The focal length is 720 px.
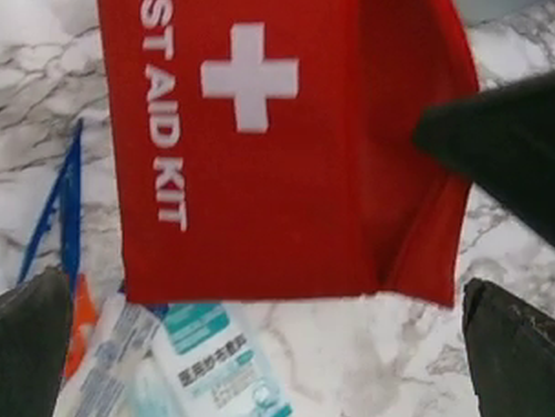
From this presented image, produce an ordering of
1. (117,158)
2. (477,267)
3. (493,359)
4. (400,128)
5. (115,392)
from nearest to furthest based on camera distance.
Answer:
(493,359), (400,128), (117,158), (115,392), (477,267)

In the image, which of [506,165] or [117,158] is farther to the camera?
[117,158]

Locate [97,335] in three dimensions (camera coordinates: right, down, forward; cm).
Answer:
(-8.0, 5.6, 31.9)

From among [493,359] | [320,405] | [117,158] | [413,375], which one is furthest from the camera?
[413,375]

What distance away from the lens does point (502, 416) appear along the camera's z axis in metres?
0.122

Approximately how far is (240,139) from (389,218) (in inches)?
2.39

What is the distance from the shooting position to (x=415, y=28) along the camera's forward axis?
0.239 metres

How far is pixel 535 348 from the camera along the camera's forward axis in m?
0.105

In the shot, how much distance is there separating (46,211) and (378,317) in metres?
0.217

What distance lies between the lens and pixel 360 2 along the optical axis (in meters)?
0.240

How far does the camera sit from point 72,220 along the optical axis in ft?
1.074

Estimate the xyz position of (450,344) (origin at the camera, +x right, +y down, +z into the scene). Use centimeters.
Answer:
(11.7, 9.2, 48.3)

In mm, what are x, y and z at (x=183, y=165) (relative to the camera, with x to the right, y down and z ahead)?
(-35, -16, 266)

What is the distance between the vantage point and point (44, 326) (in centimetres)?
14.0

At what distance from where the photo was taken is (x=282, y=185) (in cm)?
25.4

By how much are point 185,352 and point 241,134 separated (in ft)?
0.456

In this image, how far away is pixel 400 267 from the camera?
0.259m

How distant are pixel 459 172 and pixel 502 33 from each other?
1.365 feet

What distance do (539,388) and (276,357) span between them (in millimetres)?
294

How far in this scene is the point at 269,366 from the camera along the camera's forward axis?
38.1 centimetres

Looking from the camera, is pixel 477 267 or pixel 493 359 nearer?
pixel 493 359

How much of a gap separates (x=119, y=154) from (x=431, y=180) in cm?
11.8

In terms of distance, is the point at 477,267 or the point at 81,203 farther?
the point at 477,267
